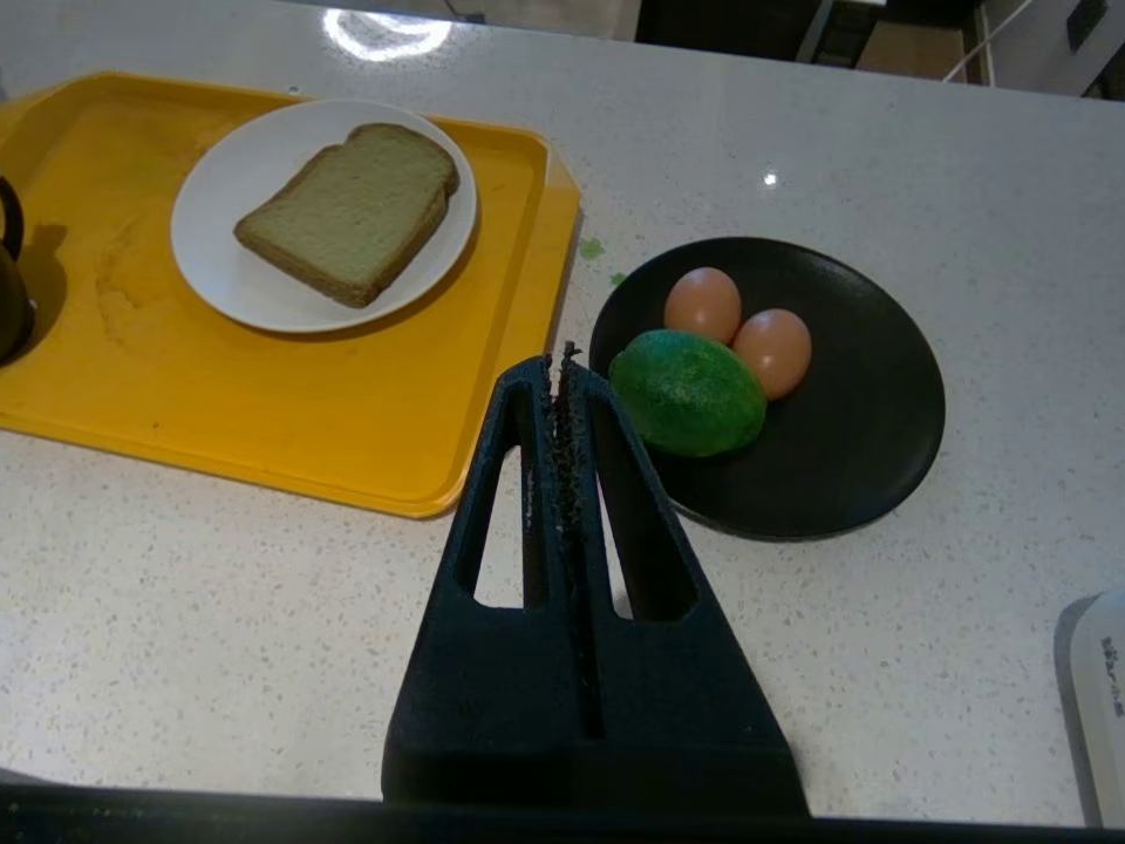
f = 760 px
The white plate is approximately 203 millimetres in width.
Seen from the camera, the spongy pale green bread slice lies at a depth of 487 millimetres.
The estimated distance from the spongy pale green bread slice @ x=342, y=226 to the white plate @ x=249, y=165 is 100 millimetres.
